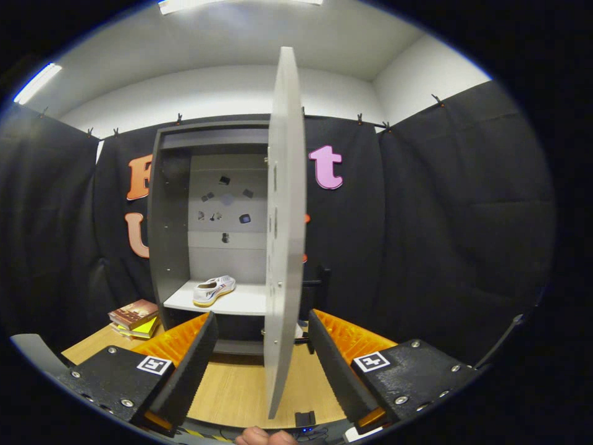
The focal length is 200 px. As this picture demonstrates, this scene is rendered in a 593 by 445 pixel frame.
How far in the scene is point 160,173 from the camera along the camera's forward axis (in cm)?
51.8

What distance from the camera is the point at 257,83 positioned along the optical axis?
115.3 cm

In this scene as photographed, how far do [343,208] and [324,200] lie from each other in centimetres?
11.9

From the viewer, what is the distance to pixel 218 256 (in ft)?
2.569

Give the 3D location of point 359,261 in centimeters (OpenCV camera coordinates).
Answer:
(36.6, 24.9, 109.7)

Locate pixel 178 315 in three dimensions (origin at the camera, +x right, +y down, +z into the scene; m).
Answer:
(-0.441, 0.415, 0.607)

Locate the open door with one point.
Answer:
[285, 235]

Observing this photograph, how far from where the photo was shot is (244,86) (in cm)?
113.4

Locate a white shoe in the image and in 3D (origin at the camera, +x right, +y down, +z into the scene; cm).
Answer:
(213, 290), at (-26.7, 25.6, 59.0)

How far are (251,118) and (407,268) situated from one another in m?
1.320

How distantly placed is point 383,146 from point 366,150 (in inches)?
6.31

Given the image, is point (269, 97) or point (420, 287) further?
point (269, 97)

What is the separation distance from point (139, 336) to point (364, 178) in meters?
1.489

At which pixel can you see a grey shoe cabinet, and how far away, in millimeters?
(170,203), 600 millimeters

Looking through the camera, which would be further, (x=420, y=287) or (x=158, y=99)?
(x=158, y=99)

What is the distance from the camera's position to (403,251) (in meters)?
1.016

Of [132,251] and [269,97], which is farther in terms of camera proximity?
[269,97]

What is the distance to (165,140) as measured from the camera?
0.507m

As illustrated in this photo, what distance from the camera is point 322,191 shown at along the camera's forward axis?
3.583 feet

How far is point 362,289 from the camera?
1.093 meters
